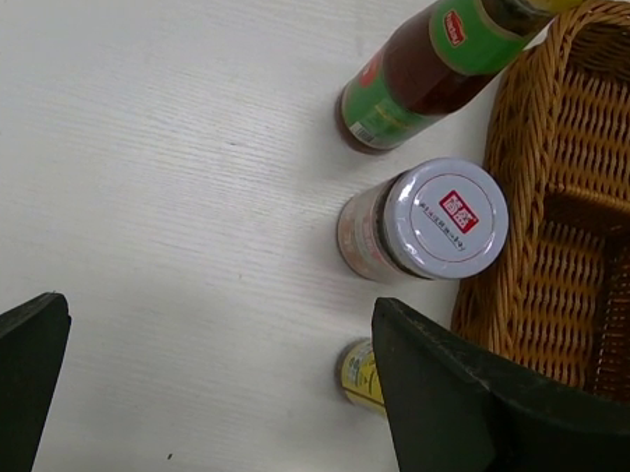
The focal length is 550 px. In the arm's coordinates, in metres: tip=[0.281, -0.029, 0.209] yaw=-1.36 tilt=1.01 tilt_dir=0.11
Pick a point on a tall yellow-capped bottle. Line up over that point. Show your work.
Tall yellow-capped bottle: at (429, 46)
Spot straight below the gripper: (179, 309)
Gap right in the picture: about 0.104 m
Gap up in the picture: about 0.118 m
Picture right, in the arm's axes = (cos(yaw), sin(yaw)) = (cos(-1.36), sin(-1.36)) = (0.209, -0.978)
Picture up, in the arm's axes = (-sin(yaw), cos(yaw)) = (0.978, 0.209)
Move = gap right * picture right + gap up * picture up = 0.104 * (0.209, -0.978) + 0.118 * (0.978, 0.209) = (0.137, -0.077) m
New position = tip + move = (0.281, -0.029) + (0.137, -0.077) = (0.418, -0.106) m
Length of the move = sqrt(0.137^2 + (-0.077)^2) = 0.157 m
Lined up to begin with (within 0.02 m)? 0.157 >= 0.02, so no
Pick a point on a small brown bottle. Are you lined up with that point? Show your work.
Small brown bottle: at (359, 374)
Spot straight below the gripper: (179, 309)
Gap right in the picture: about 0.101 m
Gap up in the picture: about -0.037 m
Picture right, in the arm's axes = (cos(yaw), sin(yaw)) = (cos(-1.36), sin(-1.36)) = (0.209, -0.978)
Picture up, in the arm's axes = (-sin(yaw), cos(yaw)) = (0.978, 0.209)
Move = gap right * picture right + gap up * picture up = 0.101 * (0.209, -0.978) + (-0.037) * (0.978, 0.209) = (-0.015, -0.107) m
New position = tip + move = (0.281, -0.029) + (-0.015, -0.107) = (0.266, -0.136) m
Length of the move = sqrt((-0.015)^2 + (-0.107)^2) = 0.108 m
Lined up (within 0.02 m)? 0.108 >= 0.02, so no
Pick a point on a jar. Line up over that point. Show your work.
Jar: at (436, 221)
Spot straight below the gripper: (179, 309)
Gap right in the picture: about 0.120 m
Gap up in the picture: about 0.043 m
Picture right, in the arm's axes = (cos(yaw), sin(yaw)) = (cos(-1.36), sin(-1.36)) = (0.209, -0.978)
Picture up, in the arm's axes = (-sin(yaw), cos(yaw)) = (0.978, 0.209)
Move = gap right * picture right + gap up * picture up = 0.120 * (0.209, -0.978) + 0.043 * (0.978, 0.209) = (0.067, -0.108) m
New position = tip + move = (0.281, -0.029) + (0.067, -0.108) = (0.348, -0.137) m
Length of the move = sqrt(0.067^2 + (-0.108)^2) = 0.127 m
Lined up to begin with (within 0.02 m)? 0.127 >= 0.02, so no
